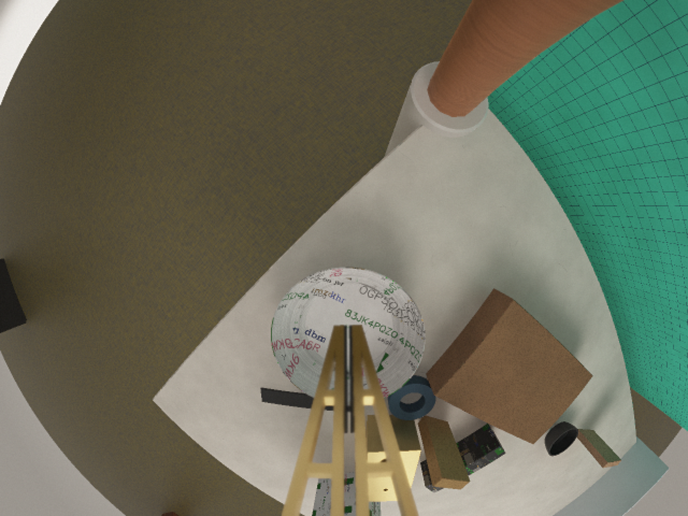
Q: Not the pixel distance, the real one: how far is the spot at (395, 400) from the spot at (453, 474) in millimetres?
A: 115 millimetres
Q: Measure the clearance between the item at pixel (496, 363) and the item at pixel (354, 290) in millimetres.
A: 39 millimetres
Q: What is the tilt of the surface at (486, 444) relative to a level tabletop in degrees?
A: 90°
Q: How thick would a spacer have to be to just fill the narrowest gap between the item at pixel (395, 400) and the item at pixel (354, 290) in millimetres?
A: 29 millimetres
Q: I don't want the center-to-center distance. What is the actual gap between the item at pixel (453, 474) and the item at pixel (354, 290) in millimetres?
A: 92 millimetres
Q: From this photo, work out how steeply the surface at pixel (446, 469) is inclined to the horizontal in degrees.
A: 90°
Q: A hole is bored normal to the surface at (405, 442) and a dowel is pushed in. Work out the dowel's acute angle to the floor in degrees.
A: 0°
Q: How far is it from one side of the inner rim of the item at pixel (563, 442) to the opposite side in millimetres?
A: 60 millimetres
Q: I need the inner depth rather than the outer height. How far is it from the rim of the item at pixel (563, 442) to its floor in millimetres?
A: 21 millimetres
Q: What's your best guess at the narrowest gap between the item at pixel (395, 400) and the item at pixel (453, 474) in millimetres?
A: 15 millimetres
